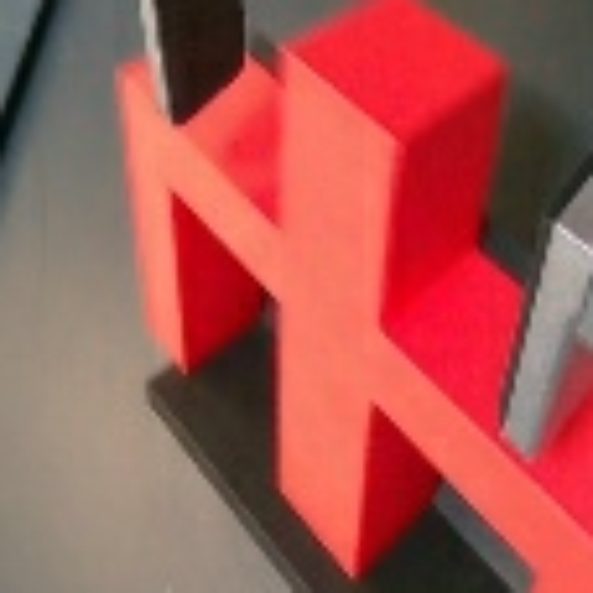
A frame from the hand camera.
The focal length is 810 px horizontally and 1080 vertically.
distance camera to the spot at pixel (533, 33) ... 22.7 cm
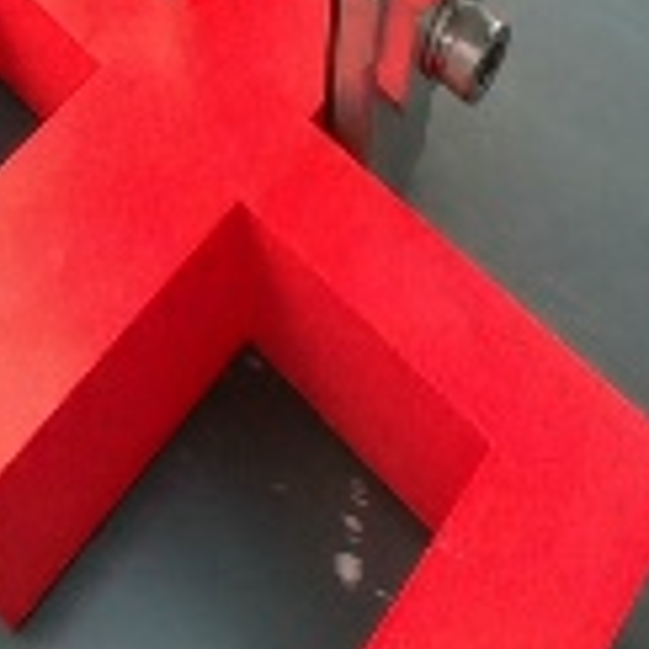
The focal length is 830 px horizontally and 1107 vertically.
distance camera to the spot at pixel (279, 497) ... 13.4 cm
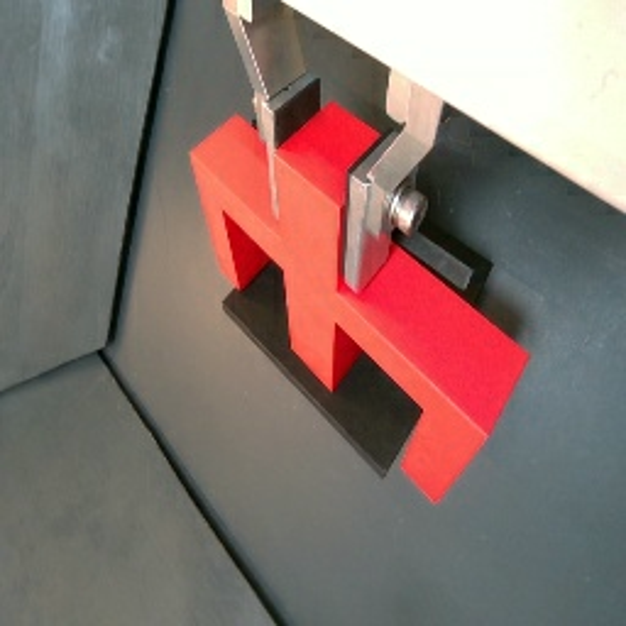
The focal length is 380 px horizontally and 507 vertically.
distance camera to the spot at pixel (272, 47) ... 12.0 cm
